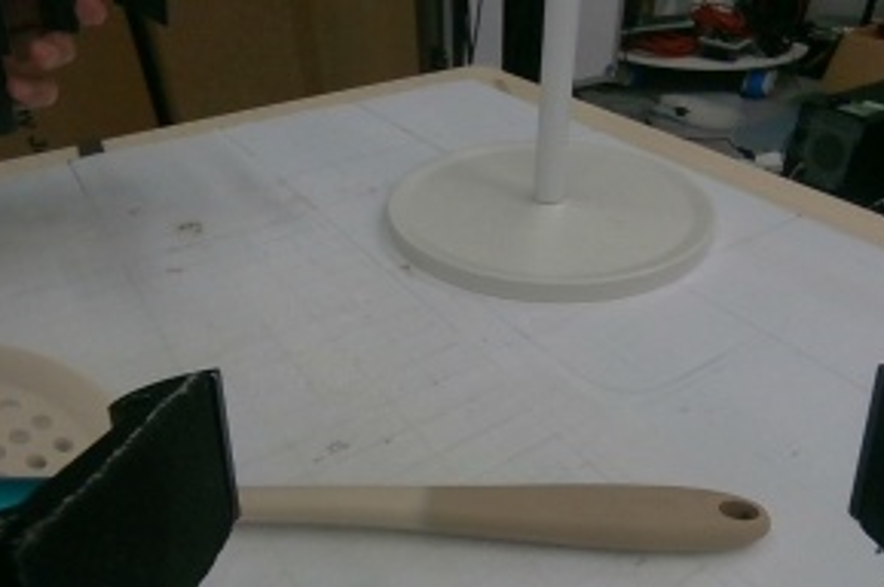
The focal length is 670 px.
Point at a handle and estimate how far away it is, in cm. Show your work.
Location: (643, 518)
Endpoints: (502, 540), (505, 488)
Size in the image = sqrt((505 - 502)^2 + (540 - 488)^2) = 52 px
Physical size: about 1.8 cm
Depth = focal length * physical size / size in the image = 670 * 1.8 / 52 = 23.2 cm
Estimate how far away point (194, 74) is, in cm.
159.6
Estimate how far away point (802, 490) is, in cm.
25.1
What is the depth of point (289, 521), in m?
0.239
